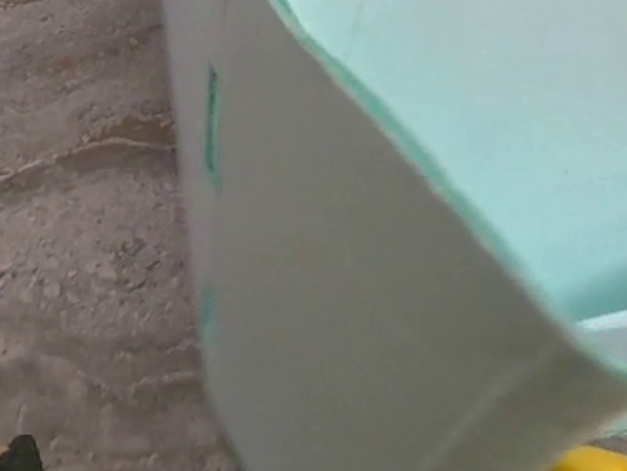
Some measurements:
depth order the surface at x=103, y=382 vs the surface at x=46, y=56 - farther - The surface at x=46, y=56.
the surface at x=31, y=214 to the surface at x=103, y=382 straight line - 2 in.
farther from viewpoint the surface at x=183, y=250 vs the surface at x=136, y=21 - The surface at x=136, y=21.
